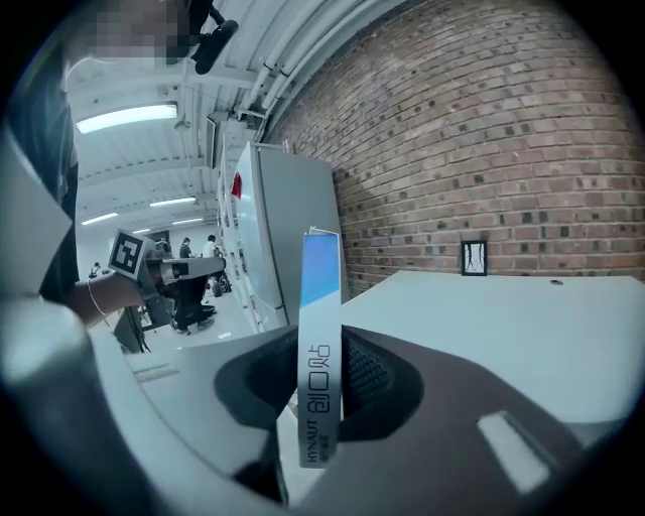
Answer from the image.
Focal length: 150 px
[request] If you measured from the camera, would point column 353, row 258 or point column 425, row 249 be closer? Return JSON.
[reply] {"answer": "point column 425, row 249"}
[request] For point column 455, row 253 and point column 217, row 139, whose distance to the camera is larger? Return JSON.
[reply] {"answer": "point column 217, row 139"}
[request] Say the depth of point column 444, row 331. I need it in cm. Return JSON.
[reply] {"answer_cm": 28.7}
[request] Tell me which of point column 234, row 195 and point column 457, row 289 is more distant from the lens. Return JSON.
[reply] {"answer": "point column 234, row 195"}
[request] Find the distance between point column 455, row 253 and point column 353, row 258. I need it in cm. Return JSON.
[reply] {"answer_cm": 63.1}
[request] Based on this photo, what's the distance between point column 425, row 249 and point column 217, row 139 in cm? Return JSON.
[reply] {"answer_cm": 278.6}
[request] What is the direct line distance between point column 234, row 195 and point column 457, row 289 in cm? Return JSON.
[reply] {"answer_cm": 121.9}
